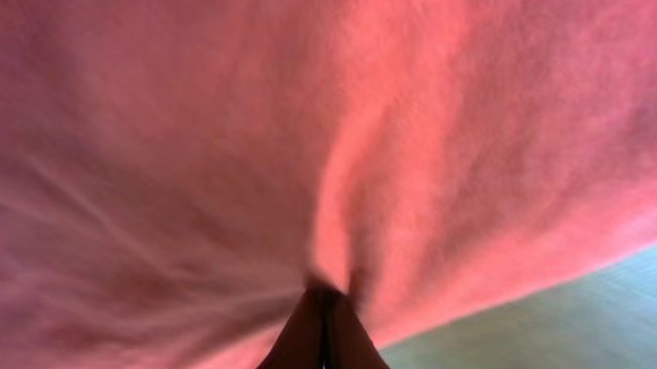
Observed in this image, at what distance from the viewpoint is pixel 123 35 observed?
6.6cm

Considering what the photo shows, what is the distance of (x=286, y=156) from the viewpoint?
0.251 ft

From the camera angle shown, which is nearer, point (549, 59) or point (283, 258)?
point (549, 59)

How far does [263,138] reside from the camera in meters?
0.075

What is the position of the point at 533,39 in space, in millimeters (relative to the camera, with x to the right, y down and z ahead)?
(39, -28, 65)

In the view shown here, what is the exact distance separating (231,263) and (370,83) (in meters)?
0.059

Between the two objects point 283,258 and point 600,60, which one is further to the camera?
point 283,258

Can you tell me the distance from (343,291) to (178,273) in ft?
0.151

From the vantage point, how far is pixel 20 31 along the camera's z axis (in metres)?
0.068

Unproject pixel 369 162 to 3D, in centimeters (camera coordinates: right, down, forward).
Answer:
(0.9, -0.5, 7.7)

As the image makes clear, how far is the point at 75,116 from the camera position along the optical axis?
7.6 cm

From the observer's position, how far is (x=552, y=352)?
0.354ft

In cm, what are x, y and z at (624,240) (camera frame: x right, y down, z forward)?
(7.1, 1.4, 8.3)

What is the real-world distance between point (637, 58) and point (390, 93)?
0.046 metres

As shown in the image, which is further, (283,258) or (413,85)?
(283,258)

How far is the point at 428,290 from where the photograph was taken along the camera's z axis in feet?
0.298

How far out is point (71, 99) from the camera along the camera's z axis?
0.074m

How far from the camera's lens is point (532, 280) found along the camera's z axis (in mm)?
91

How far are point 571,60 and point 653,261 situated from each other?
0.191 ft

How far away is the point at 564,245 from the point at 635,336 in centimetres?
4.8

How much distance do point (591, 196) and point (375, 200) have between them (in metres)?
0.048
